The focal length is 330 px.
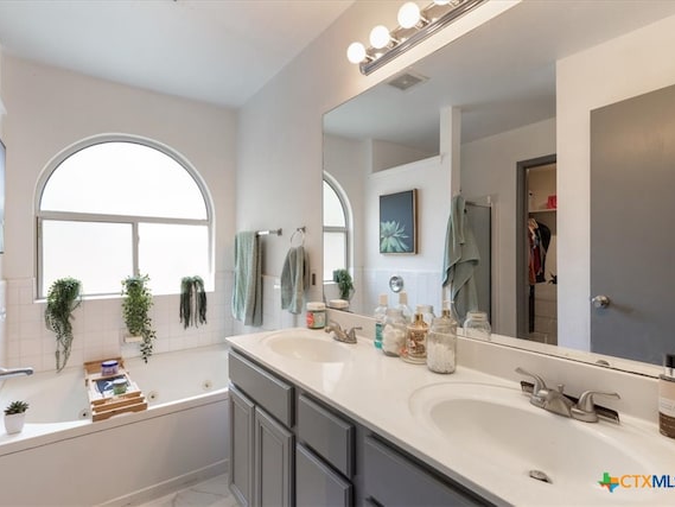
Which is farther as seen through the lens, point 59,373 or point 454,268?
point 59,373

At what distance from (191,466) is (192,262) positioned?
5.45 feet

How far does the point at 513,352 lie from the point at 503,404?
0.74 feet

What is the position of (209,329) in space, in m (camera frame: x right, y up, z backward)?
(-1.17, -0.69, -2.94)

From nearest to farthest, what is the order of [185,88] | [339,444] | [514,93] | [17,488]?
1. [339,444]
2. [514,93]
3. [17,488]
4. [185,88]

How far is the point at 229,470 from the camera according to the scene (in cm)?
171

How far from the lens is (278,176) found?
244 centimetres

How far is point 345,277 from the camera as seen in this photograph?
6.20ft

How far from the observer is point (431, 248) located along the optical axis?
141 cm

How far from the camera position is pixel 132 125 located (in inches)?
101

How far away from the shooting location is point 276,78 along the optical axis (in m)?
2.45

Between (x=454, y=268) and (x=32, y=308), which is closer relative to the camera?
(x=454, y=268)

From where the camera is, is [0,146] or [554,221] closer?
[554,221]

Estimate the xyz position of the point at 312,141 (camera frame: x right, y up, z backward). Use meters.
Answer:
(-0.16, 0.71, -2.08)

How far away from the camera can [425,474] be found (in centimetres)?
72

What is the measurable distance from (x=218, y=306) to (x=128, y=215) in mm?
1086

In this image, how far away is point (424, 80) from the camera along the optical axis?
1.44m

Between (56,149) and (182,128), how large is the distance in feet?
3.01

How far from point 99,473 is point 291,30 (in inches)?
105

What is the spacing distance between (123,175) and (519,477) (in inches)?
123

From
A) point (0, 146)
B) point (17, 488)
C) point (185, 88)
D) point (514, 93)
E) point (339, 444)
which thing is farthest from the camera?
point (185, 88)

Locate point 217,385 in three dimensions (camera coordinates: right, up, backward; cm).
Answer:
(-98, -107, -262)

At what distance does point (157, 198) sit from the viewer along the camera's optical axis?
280 cm
